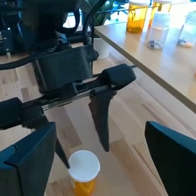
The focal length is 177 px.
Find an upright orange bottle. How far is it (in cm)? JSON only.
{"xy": [83, 173], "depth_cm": 23.7}
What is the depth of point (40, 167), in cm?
7.9
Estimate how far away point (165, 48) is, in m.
0.35
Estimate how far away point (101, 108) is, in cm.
24.4
